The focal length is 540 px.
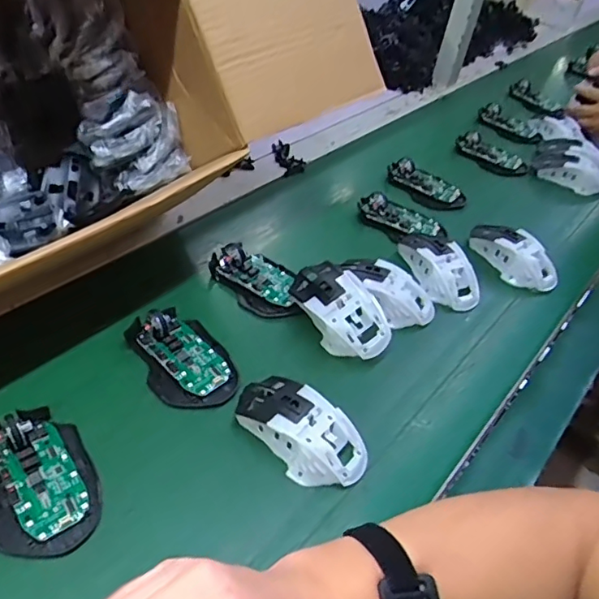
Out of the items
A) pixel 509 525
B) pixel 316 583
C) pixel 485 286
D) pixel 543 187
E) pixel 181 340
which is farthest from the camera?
pixel 543 187

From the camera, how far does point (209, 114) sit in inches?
20.83

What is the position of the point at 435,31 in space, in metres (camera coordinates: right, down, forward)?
(0.308, -0.607, 1.229)

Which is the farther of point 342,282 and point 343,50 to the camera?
point 343,50

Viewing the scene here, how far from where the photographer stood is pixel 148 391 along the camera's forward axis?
468 mm

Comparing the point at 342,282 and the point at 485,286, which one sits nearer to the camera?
the point at 342,282

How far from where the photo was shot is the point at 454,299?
580 millimetres

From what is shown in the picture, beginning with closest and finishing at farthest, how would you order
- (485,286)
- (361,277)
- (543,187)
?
(361,277)
(485,286)
(543,187)

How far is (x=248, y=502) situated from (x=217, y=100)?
35.7 centimetres

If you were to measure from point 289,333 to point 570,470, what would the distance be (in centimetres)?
108.1

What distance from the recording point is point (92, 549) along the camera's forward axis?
0.369 m

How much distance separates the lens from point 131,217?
0.445 m

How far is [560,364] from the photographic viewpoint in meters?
0.536

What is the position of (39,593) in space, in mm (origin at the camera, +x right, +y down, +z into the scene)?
(-166, 188, 347)

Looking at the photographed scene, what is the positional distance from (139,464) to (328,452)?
0.146 meters

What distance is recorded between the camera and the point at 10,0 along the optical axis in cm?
49.1

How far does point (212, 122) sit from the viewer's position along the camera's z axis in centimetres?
53.3

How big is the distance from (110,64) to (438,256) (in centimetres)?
38.6

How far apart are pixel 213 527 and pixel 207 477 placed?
0.125 feet

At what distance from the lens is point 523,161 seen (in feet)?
2.731

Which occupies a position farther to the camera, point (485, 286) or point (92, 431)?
point (485, 286)

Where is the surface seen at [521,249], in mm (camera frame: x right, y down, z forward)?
(254, -57, 622)

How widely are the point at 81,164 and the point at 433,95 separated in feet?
2.380
